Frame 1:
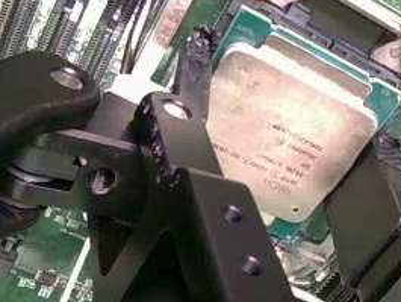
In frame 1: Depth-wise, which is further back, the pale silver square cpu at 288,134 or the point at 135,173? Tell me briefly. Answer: Looks like the pale silver square cpu at 288,134.
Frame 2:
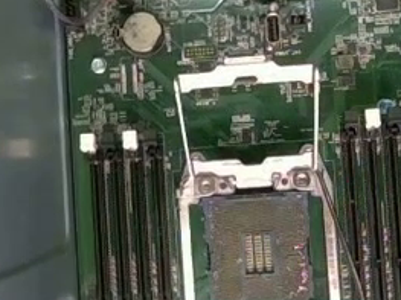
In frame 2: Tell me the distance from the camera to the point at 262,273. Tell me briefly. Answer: The camera is 0.295 metres from the point at 262,273.
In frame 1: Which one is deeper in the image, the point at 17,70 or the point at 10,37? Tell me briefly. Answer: The point at 10,37.
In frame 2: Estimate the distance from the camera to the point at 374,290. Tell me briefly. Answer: 0.290 metres or so.
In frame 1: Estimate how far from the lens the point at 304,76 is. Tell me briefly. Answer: Roughly 0.137 metres.
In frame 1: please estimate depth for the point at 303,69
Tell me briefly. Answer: It's about 0.138 metres away.
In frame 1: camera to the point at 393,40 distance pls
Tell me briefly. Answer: Looks like 0.137 metres.
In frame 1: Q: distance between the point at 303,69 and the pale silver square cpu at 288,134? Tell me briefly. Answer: Best guess: 0.016 metres.
